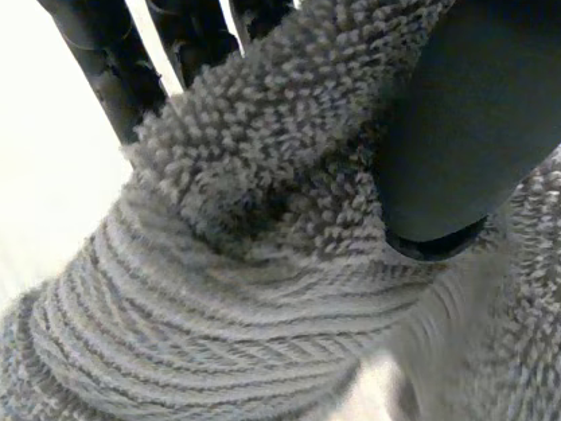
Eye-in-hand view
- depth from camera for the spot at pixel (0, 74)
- 64 cm
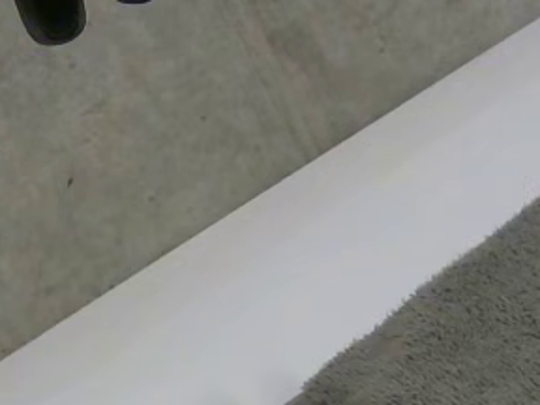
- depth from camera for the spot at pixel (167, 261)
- 65 cm
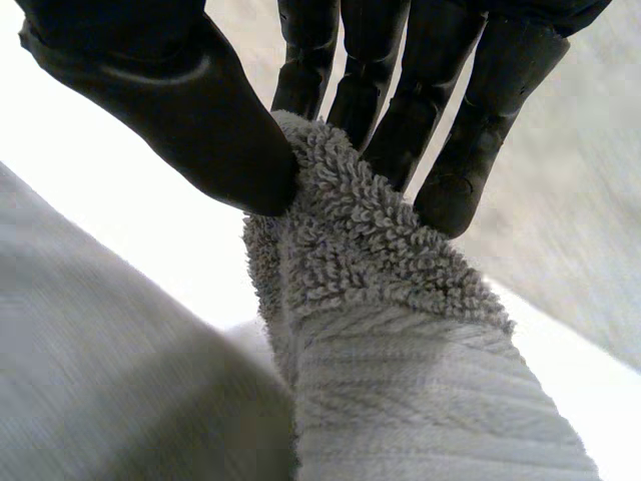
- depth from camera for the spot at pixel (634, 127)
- 43 cm
